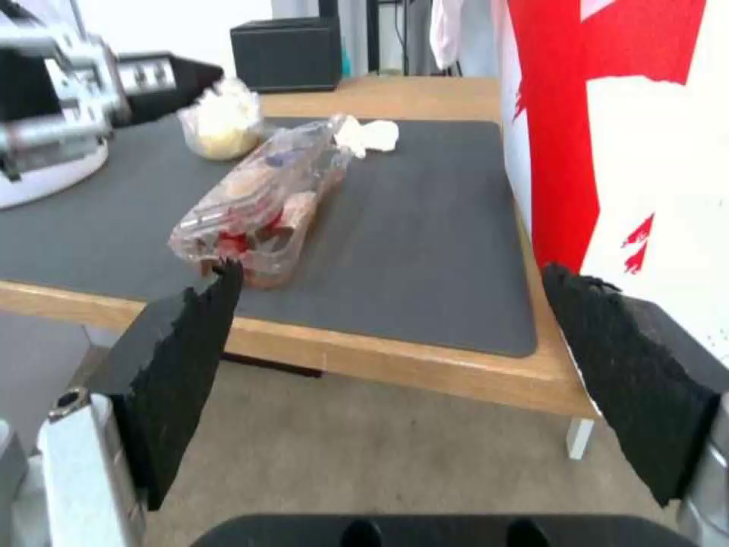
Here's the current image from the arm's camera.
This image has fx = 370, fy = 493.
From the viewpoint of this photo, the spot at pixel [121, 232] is 37 cm away.
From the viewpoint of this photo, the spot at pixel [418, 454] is 100 cm away.
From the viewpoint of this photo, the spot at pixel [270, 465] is 100 cm away.
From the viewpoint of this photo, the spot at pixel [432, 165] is 46 cm away.
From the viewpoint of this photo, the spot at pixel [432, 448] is 102 cm away.
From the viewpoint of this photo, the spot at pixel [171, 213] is 39 cm away.
